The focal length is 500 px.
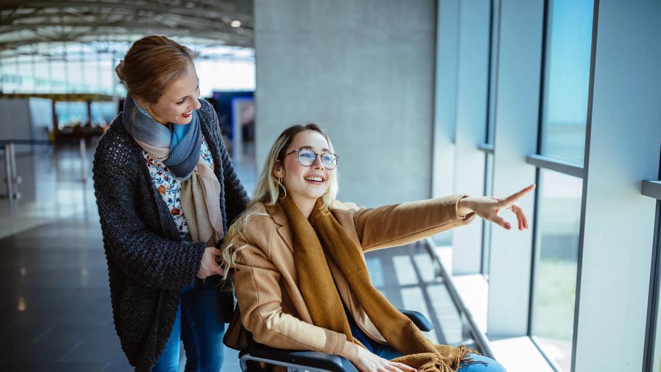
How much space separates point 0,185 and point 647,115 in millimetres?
12442

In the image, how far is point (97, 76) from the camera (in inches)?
1196

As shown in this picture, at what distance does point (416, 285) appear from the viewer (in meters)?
4.48

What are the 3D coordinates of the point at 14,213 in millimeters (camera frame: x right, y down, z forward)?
(-5069, 439, 7980)

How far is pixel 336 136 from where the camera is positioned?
5.98 m

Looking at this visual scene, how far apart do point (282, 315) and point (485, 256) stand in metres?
3.29

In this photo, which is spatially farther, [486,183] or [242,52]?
[242,52]

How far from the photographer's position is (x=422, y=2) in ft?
19.1

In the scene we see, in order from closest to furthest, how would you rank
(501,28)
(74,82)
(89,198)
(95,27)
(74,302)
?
(501,28) → (74,302) → (89,198) → (95,27) → (74,82)

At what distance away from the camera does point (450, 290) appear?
4316mm

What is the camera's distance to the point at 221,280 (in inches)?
71.1

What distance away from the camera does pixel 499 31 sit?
9.05 feet

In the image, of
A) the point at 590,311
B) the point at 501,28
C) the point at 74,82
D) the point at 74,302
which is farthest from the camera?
the point at 74,82

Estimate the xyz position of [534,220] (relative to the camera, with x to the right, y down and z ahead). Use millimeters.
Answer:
(1247, 208, 3047)

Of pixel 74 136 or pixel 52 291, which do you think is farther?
pixel 74 136

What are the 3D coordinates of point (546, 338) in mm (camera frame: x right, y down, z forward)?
(1305, 921, 3010)

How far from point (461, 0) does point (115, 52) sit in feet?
91.2

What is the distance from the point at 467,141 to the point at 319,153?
2.96m

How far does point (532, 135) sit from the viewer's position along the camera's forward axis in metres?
2.89

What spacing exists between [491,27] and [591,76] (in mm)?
2857

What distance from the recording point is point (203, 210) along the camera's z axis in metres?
1.76

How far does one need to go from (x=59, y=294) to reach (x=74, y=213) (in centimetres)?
407

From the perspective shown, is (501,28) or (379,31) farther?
(379,31)
